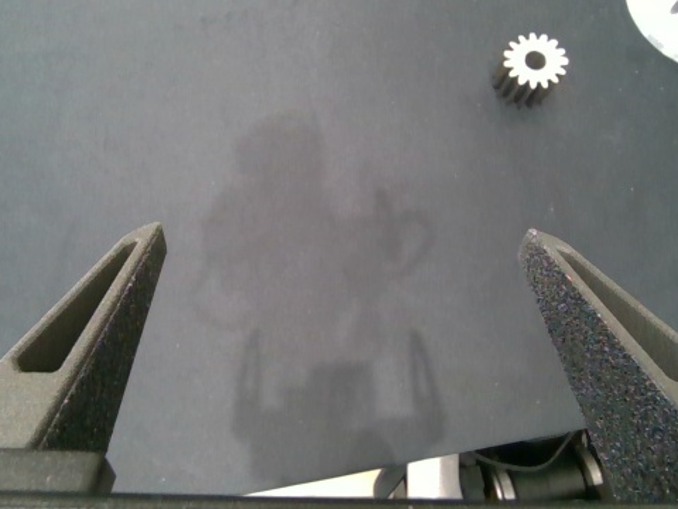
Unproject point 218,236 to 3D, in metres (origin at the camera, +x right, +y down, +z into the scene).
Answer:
(-0.086, -0.013, 0.320)

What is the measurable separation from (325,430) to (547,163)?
0.792 ft

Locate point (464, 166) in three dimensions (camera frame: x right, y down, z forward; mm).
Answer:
(88, -63, 335)

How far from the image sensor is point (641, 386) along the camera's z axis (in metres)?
0.08

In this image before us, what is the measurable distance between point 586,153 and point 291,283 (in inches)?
9.04

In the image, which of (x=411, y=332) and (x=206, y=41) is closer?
(x=411, y=332)

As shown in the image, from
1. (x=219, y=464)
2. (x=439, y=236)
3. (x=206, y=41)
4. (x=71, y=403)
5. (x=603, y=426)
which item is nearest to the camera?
(x=71, y=403)

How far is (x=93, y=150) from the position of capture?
328 mm

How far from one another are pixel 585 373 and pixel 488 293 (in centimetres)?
22.4

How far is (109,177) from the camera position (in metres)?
0.33

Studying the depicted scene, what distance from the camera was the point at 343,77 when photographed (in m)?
0.34

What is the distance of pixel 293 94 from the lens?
342mm

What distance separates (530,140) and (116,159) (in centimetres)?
30.2

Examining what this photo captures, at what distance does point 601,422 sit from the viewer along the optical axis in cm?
9.4

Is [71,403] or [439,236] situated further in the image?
[439,236]

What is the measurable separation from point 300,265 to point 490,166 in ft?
0.50

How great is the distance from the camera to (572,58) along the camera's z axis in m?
0.35

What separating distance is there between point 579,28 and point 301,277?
282 mm

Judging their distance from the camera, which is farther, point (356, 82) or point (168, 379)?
point (356, 82)

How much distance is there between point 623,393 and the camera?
88mm

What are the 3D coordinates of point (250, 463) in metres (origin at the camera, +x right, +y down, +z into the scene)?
(-0.057, 0.135, 0.292)

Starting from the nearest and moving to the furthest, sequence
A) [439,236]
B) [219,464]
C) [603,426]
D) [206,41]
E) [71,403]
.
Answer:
[71,403], [603,426], [219,464], [439,236], [206,41]

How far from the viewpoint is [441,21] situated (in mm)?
356
